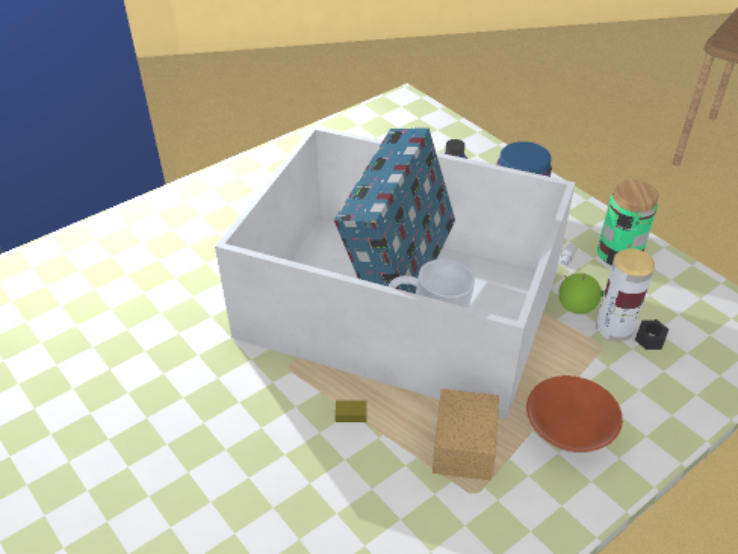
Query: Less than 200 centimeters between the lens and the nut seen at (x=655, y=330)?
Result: yep
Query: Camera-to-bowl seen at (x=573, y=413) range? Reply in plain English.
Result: The bowl seen at (x=573, y=413) sits about 103.4 centimeters away.
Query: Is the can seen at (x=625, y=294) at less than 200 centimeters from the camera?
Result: yep
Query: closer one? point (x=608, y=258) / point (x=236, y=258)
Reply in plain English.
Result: It looks like point (x=236, y=258) is nearer.
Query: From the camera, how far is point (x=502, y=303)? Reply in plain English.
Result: Roughly 118.6 centimeters.
